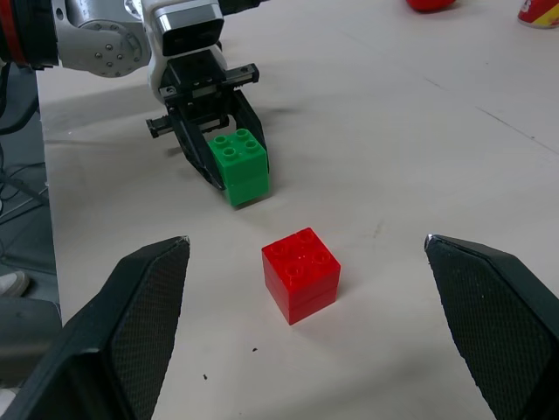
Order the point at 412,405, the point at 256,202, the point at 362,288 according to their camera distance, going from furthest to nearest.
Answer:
the point at 256,202
the point at 362,288
the point at 412,405

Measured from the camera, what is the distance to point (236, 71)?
0.256 meters

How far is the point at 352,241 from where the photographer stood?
217 mm

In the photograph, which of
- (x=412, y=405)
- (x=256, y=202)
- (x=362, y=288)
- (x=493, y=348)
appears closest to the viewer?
(x=493, y=348)

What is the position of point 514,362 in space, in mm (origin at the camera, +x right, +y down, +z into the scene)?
(46, 29, 66)

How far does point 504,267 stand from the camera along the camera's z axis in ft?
0.238

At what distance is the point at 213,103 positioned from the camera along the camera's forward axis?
0.263 meters

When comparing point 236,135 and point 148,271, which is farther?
point 236,135

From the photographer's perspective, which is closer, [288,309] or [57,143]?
[288,309]

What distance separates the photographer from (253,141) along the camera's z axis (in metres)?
0.227

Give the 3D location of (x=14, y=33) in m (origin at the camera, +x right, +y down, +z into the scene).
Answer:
(-0.183, -0.123, 0.241)

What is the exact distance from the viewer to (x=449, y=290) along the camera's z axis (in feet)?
0.290

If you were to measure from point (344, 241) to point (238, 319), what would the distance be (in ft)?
0.267

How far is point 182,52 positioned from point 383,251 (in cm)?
18.5

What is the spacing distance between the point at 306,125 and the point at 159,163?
0.427ft

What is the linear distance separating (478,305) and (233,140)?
7.28 inches

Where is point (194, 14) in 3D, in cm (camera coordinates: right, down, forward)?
(-4.8, -11.4, 20.2)

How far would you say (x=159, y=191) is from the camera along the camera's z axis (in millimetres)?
257

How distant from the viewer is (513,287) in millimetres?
67

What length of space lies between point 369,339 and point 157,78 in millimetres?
221

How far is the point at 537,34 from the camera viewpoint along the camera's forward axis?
43.3 centimetres

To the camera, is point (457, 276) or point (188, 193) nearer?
point (457, 276)

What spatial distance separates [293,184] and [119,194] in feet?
0.425
